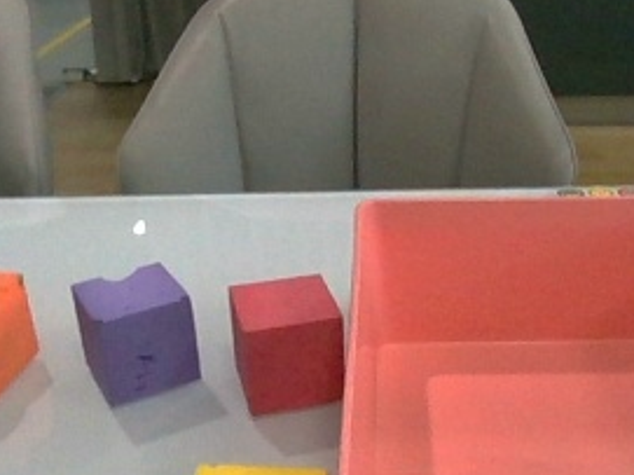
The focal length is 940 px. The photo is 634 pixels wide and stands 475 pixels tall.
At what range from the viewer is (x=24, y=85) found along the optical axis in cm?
105.7

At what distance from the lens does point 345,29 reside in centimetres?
107.1

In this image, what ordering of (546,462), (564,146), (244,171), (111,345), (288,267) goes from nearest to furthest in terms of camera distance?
1. (546,462)
2. (111,345)
3. (288,267)
4. (564,146)
5. (244,171)

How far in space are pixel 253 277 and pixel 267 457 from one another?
22.3cm

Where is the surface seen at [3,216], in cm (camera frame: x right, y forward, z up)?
(-28.3, 86.5, 1.8)

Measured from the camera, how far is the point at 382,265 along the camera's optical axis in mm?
603

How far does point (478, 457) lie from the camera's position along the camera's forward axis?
20.35 inches

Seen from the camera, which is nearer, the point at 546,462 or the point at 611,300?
the point at 546,462

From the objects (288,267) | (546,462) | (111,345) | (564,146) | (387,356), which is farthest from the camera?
(564,146)

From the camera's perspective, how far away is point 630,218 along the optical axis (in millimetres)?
584

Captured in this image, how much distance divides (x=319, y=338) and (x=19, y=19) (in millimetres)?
688

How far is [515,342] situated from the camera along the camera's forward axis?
24.49 inches

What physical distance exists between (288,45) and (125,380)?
575 mm

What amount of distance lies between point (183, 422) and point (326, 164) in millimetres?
590

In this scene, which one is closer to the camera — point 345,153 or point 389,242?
point 389,242

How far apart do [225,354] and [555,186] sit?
489mm

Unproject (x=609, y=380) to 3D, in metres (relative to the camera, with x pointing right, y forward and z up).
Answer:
(0.186, 0.579, -0.091)

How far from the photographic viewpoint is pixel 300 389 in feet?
1.845

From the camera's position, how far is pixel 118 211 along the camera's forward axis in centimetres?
85.9

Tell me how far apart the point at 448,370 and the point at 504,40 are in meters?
0.541

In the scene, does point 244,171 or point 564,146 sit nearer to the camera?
point 564,146

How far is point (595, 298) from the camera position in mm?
608

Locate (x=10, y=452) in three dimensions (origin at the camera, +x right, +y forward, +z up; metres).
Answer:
(-0.180, 0.548, -0.127)
